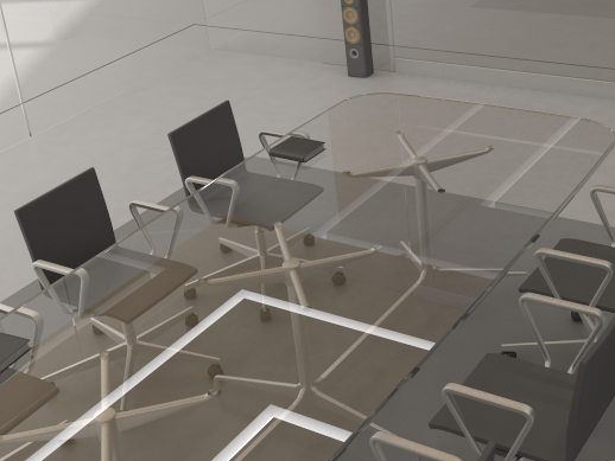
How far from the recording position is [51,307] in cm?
354

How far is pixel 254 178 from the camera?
426 cm

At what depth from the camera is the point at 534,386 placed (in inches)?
132

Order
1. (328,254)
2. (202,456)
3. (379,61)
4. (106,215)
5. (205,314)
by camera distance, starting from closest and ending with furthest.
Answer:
(202,456) → (205,314) → (328,254) → (106,215) → (379,61)

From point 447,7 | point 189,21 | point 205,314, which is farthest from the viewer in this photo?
point 189,21

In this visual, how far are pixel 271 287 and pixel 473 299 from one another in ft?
2.18

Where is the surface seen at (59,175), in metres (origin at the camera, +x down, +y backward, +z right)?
(-0.33, -6.34, -1.49)

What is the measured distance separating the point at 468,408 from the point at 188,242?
119cm

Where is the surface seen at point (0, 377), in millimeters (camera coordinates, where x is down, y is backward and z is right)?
(437, -3206, -916)

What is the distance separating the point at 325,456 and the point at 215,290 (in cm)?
94

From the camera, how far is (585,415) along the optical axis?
3.01 metres

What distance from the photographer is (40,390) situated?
3.12 m

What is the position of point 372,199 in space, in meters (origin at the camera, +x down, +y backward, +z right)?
(-0.12, -3.98, 0.24)

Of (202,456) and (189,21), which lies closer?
(202,456)

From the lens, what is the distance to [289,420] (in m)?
2.87

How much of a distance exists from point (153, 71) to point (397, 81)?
188 cm

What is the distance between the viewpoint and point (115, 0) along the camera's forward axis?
7331 millimetres

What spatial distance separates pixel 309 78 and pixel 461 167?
134 inches

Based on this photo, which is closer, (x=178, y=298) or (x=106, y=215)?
(x=178, y=298)

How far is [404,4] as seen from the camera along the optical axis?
7008mm

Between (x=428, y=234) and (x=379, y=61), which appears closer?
(x=428, y=234)

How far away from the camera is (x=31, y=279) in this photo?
5.24 meters

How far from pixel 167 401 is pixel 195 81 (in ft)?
16.0
